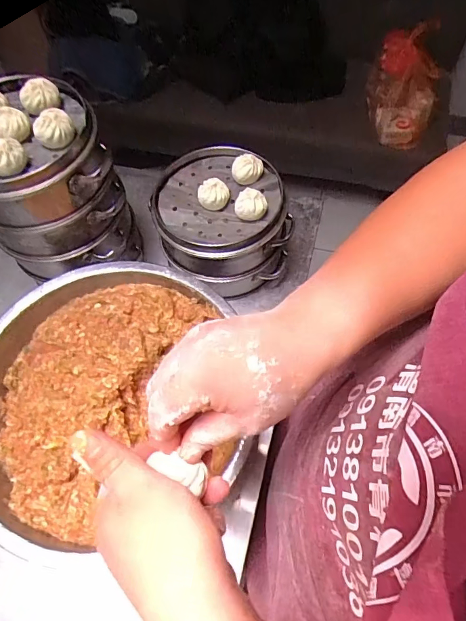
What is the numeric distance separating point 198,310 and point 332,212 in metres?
1.330

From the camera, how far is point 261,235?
56.3 centimetres

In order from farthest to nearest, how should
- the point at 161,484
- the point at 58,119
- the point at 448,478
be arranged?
the point at 58,119 > the point at 161,484 > the point at 448,478

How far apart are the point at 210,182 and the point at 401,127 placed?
1150 mm

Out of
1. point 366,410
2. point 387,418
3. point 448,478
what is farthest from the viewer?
point 366,410

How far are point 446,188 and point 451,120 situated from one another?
180.6cm

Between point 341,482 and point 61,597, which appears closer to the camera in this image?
point 341,482

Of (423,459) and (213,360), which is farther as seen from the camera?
(213,360)

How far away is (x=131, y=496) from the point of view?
0.722 feet

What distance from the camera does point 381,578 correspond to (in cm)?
19.0

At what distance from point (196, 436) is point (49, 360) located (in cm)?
35.7

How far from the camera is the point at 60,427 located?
18.75 inches

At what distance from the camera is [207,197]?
1.910 ft

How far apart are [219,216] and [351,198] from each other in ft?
4.227

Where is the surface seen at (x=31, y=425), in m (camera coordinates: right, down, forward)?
(-0.245, 0.139, 0.503)

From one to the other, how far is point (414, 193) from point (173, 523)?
28.0cm

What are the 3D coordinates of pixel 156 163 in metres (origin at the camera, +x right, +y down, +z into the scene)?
(-0.356, -0.683, 1.918)

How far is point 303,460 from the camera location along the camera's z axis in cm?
37.7

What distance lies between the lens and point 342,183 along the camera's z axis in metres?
1.700

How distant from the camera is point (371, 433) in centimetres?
28.8

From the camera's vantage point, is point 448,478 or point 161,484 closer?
point 448,478

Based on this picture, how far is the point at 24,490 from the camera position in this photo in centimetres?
45.2

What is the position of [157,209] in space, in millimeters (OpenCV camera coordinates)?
(-107, -144, 587)
